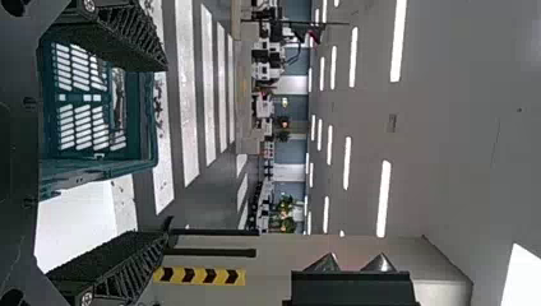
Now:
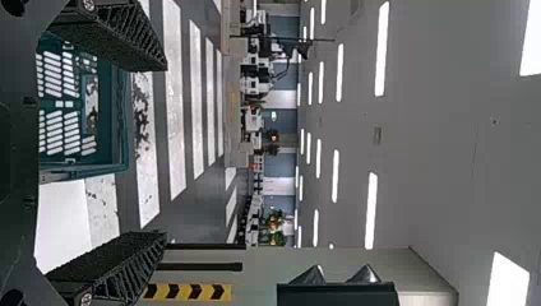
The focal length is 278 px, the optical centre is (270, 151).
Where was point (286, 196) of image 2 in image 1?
[296, 183]
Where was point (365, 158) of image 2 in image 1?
[379, 146]
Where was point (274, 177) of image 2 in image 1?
[285, 164]
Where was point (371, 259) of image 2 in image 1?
[384, 248]
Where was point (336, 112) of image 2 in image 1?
[349, 98]
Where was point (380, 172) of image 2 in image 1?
[394, 161]
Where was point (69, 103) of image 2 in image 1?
[97, 97]
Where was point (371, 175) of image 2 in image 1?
[385, 163]
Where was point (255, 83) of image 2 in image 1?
[266, 69]
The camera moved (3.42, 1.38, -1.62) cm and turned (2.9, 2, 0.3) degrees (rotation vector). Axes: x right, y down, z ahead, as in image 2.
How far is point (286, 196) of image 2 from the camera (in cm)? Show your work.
In image 1: (296, 183)
Lens distortion: small
Without the rotation = (296, 183) rotated by (-2.9, -2, -0.3) degrees = (287, 197)
Parallax in x = 287 - 286 = 1 px, too small to triangulate
Depth: about 1330.9 cm
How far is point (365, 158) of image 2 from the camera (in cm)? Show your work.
In image 1: (379, 146)
Lens distortion: small
Without the rotation = (379, 146) rotated by (-2.9, -2, -0.3) degrees = (368, 160)
Parallax in x = 368 - 365 = 3 px, too small to triangulate
Depth: about 460.6 cm
